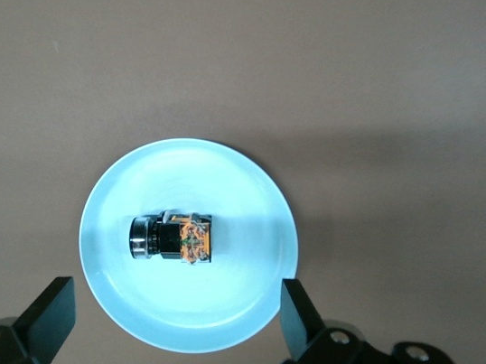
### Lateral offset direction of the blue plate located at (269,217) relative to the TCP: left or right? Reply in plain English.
Relative to the end effector, the blue plate located at (269,217) falls on the right.

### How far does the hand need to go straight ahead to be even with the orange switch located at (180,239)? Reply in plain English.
Moving straight along its axis, the tool tip reaches the level of the orange switch located at (180,239) after 11.7 centimetres.

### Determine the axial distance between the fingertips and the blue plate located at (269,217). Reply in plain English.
The remaining forward travel before the fingers are even with the blue plate located at (269,217) is 13.0 centimetres.

